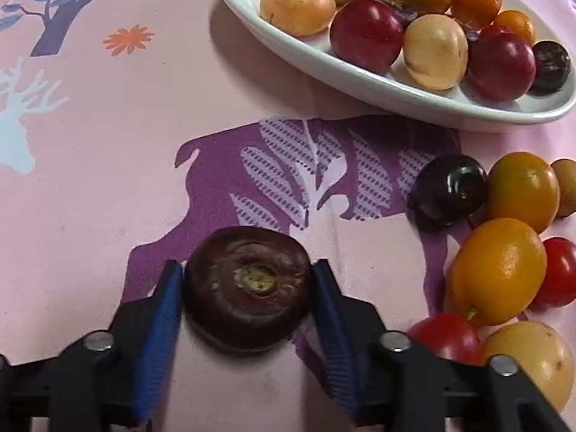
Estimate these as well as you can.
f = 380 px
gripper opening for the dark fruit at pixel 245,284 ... 3.8 cm
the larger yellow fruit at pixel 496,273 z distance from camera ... 9.9 cm
